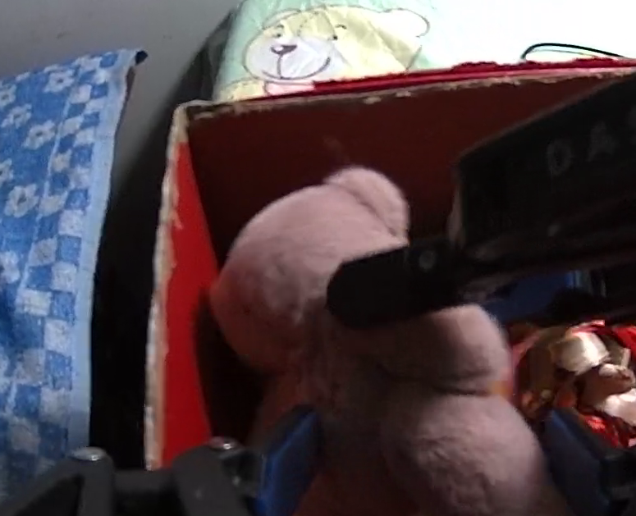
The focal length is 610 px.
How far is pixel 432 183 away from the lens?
0.249 meters

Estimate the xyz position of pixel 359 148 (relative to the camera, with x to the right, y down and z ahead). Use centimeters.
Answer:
(1.5, -4.2, 23.3)

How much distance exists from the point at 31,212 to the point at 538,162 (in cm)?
40.6

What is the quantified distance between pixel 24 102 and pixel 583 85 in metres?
0.490

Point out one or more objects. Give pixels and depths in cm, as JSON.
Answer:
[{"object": "open red cardboard box", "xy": [191, 249], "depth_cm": 20.4}, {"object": "blue checked towel", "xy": [19, 233], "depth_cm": 40.4}, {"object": "soft pink plush bear", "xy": [413, 381], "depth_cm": 14.0}]

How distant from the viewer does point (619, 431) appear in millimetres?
199

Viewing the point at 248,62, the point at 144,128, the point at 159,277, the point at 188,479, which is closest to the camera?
the point at 188,479

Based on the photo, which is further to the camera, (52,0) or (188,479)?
(52,0)

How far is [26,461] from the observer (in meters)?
0.291

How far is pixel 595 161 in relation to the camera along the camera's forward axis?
0.087m

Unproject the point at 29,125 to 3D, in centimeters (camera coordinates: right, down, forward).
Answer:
(-25.8, -11.4, 48.8)

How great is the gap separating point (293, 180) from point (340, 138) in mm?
25

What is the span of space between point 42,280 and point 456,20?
39.2 centimetres

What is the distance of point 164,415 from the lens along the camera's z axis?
14.3cm

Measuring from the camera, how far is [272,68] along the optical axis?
470 millimetres

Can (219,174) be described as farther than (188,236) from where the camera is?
Yes

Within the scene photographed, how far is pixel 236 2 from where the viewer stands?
59.6 centimetres

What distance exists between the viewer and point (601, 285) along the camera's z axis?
15.8 cm
